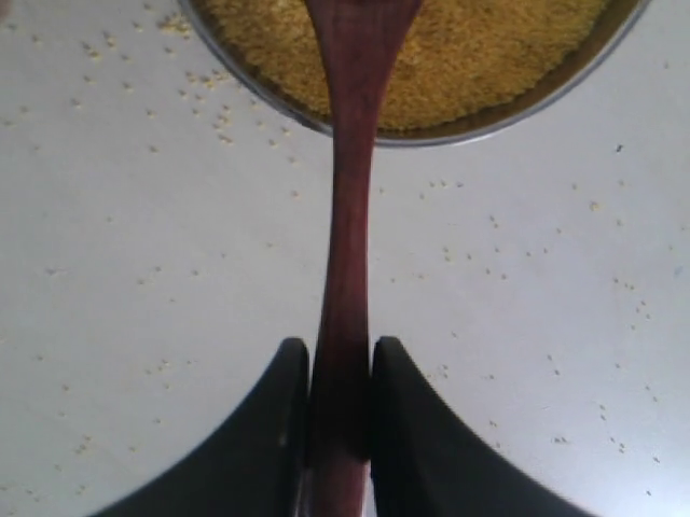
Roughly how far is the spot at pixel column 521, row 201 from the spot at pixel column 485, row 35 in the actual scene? Best guess: 3.8 in.
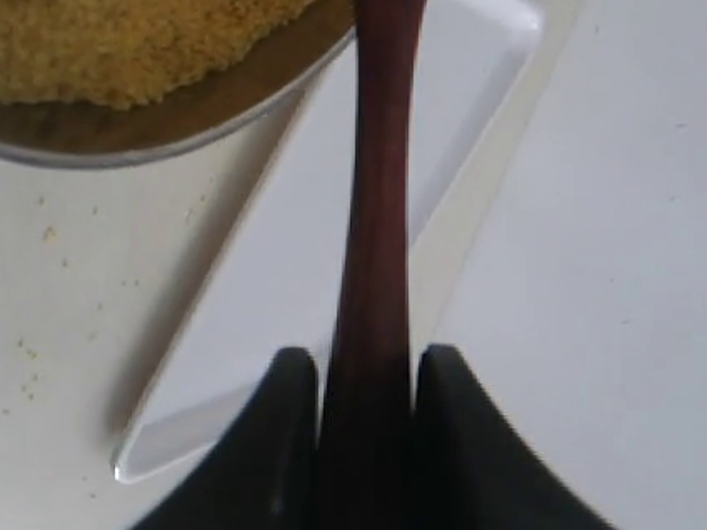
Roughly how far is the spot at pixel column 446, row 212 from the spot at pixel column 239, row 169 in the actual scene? Best guess: 10.1 in.
